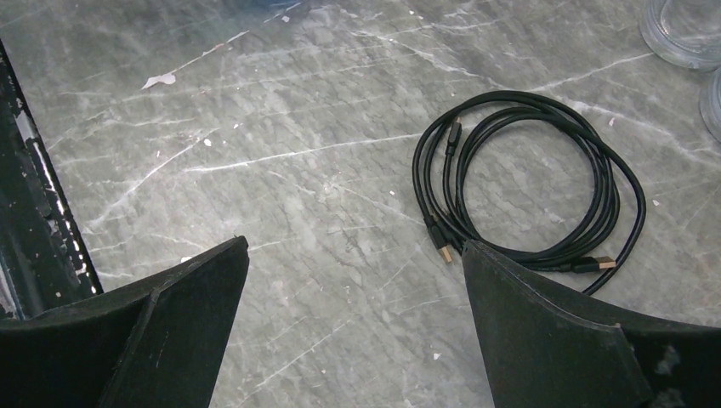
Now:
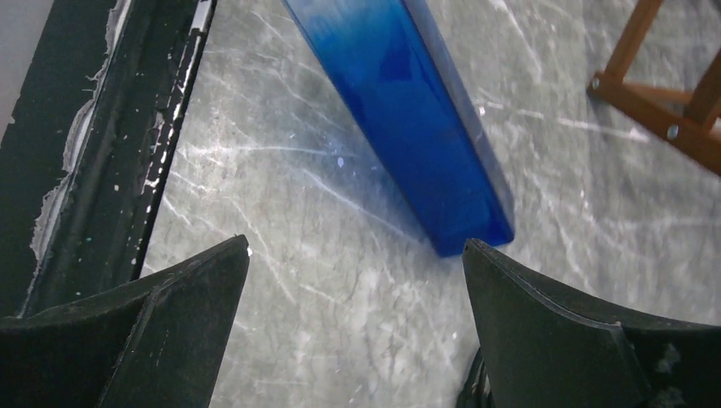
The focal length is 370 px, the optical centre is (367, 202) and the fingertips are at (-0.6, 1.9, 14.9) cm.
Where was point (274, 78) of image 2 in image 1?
[113, 126]
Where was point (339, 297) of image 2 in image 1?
[281, 236]
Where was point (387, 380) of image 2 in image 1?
[365, 265]
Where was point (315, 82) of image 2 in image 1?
[145, 103]
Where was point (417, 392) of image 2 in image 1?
[395, 255]
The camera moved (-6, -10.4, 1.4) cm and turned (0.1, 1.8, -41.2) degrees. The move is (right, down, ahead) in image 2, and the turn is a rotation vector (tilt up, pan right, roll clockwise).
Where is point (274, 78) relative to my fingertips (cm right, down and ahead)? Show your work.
Same point in image 1: (113, 126)
Lens distortion: small
Corrected for the turn = (113, 126) rotated by (-0.1, -1.8, 41.2) degrees = (213, -30)
Parallax in y = -30 − 78 = -108 px
Pixels from centre = -30 − 202 = -232 px
Depth = (focal length × move down − pixels from centre × move ahead) ÷ parallax = (370 × (-10.4) − (-232) × 1.4) ÷ (-108) = (-3848 − (-324.8)) ÷ (-108) = -3523.2 ÷ (-108) = 32.6 cm
Right of the camera = (x − centre x) × depth ÷ focal length = (274 − 367) × 32.6 ÷ 370 = -8.2 cm
Down from the camera = (y − centre y) × depth ÷ focal length = (78 − 202) × 32.6 ÷ 370 = -10.9 cm
From the fingertips = (right, down, depth) − fingertips = (-8.2, -10.9, 32.6) − (-0.6, 1.9, 14.9) = (-7.6, -12.8, 17.7) cm
Is that point where the fingertips would close? no
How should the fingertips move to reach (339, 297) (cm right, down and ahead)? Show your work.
Same point in image 1: (281, 236)
Lens distortion: small
Corrected for the turn = (281, 236) rotated by (-0.1, -1.8, 41.2) degrees = (268, 167)
Parallax in y = 167 − 297 = -130 px
Pixels from centre = 167 − 202 = -35 px
Depth = (focal length × move down − pixels from centre × move ahead) ÷ parallax = (370 × (-10.4) − (-35) × 1.4) ÷ (-130) = (-3848 − (-49)) ÷ (-130) = -3799 ÷ (-130) = 29.2 cm
Right of the camera = (x − centre x) × depth ÷ focal length = (339 − 367) × 29.2 ÷ 370 = -2.2 cm
Down from the camera = (y − centre y) × depth ÷ focal length = (297 − 202) × 29.2 ÷ 370 = 7.5 cm
From the fingertips = (right, down, depth) − fingertips = (-2.2, 7.5, 29.2) − (-0.6, 1.9, 14.9) = (-1.6, 5.6, 14.3) cm
Is that point where the fingertips would close? no
